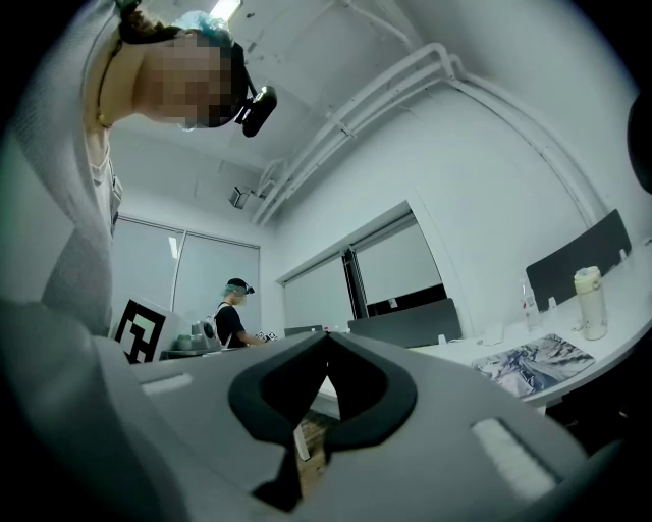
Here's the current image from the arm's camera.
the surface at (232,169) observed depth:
2.43 m.
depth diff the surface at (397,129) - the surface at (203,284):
-0.44 m.
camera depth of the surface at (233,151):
2.01 m.
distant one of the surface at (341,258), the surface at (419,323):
The surface at (341,258).
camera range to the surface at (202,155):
2.05 m.
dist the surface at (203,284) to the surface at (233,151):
2.15 m.
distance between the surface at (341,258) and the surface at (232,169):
2.73 m.
